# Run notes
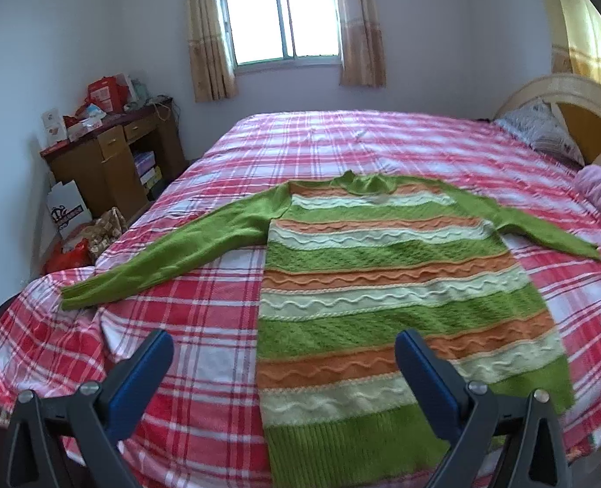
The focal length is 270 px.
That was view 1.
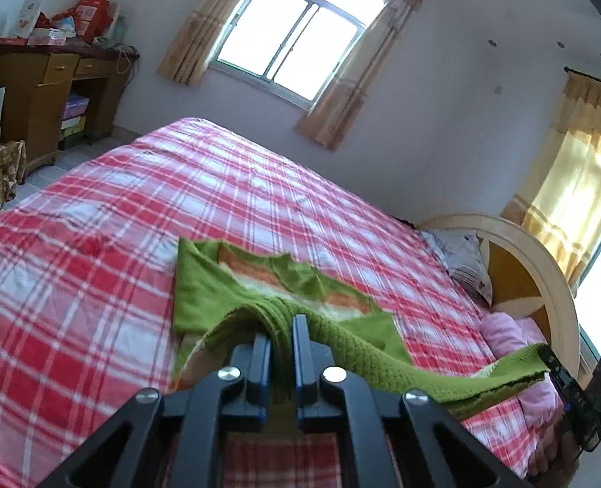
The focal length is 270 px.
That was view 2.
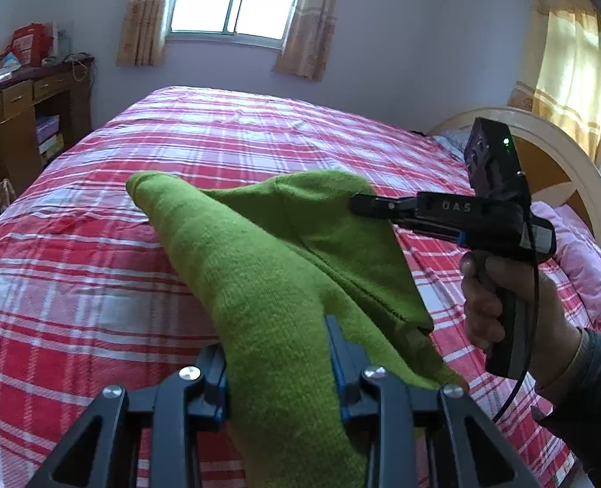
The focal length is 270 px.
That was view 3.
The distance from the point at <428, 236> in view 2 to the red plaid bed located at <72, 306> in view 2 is 184.9 cm.
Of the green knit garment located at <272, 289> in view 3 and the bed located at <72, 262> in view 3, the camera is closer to the green knit garment.
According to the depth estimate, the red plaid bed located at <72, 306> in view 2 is 19.6 cm from the camera.
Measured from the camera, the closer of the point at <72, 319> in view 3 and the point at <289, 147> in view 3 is the point at <72, 319> in view 3.
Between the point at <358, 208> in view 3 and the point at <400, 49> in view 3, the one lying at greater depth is the point at <400, 49> in view 3.
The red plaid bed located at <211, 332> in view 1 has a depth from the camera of 28.9 cm.
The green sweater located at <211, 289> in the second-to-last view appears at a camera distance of 33.2 cm.
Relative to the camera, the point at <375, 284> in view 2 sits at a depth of 67.7 cm.
